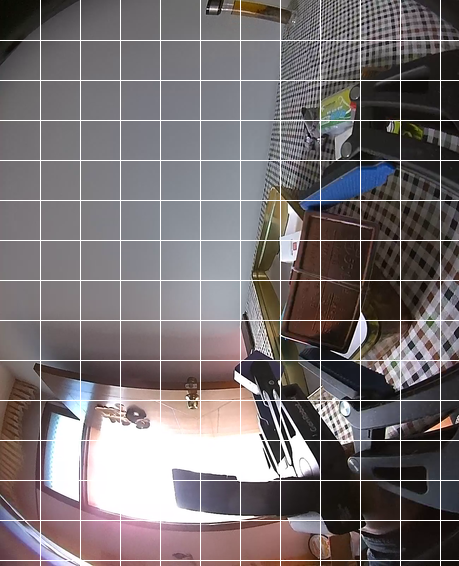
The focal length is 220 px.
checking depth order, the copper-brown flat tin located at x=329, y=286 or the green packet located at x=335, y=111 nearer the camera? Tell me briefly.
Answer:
The copper-brown flat tin, it seems.
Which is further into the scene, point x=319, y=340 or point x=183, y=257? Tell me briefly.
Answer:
Farther: point x=183, y=257
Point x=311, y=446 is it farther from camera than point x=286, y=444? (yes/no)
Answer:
no
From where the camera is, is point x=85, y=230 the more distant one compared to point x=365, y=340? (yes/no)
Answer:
yes
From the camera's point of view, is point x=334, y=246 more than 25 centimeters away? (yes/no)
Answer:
no
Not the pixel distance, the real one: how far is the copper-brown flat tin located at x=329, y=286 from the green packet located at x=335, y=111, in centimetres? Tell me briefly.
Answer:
The distance is about 21.3 centimeters.
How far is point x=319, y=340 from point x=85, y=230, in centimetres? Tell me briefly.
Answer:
About 69.5 centimeters, straight-line.
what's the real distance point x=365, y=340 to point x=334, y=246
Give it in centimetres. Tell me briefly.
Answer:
Roughly 7.4 centimeters.
